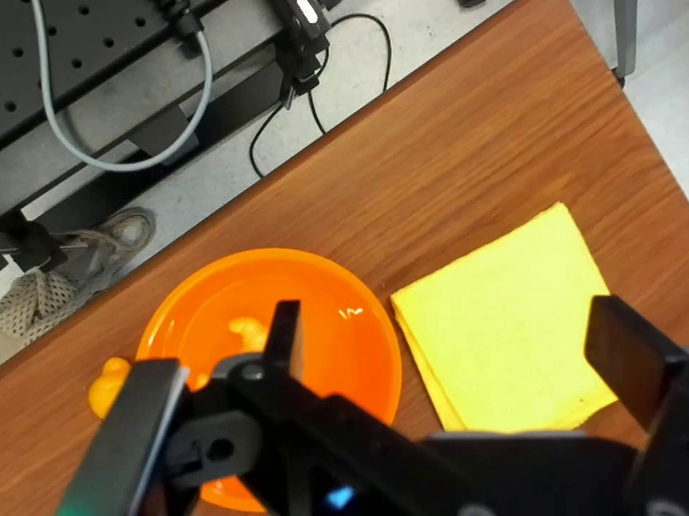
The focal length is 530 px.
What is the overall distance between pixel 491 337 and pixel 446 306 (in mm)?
41

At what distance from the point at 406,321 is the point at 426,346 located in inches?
0.92

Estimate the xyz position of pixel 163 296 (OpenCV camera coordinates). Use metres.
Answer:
(-0.117, 0.025, 0.345)

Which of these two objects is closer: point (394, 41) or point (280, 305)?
point (280, 305)

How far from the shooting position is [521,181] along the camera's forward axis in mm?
378

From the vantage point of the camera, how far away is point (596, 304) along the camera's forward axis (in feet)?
0.504

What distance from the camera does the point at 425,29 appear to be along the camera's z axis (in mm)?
1098

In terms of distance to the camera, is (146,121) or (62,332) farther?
(146,121)

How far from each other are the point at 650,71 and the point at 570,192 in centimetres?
95.9

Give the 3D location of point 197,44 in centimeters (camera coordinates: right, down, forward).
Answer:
(-10.1, -14.8, 36.8)

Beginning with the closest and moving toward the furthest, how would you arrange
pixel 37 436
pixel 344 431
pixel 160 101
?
pixel 344 431 < pixel 37 436 < pixel 160 101

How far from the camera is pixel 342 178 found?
1.181 feet

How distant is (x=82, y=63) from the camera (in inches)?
13.88

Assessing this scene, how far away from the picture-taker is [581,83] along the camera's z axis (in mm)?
382

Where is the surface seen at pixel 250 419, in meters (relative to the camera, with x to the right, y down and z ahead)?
(-0.019, 0.033, 0.109)

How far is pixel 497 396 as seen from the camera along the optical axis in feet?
1.235

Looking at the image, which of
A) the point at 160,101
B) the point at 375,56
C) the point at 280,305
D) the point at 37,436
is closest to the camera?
the point at 280,305

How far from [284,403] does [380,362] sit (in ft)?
0.790

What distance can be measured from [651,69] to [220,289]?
1.159 m

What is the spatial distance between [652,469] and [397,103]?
1.046ft

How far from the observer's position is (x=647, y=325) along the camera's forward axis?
13.4cm

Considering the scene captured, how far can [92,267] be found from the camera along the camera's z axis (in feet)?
3.107

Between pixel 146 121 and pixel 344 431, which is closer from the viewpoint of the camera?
pixel 344 431
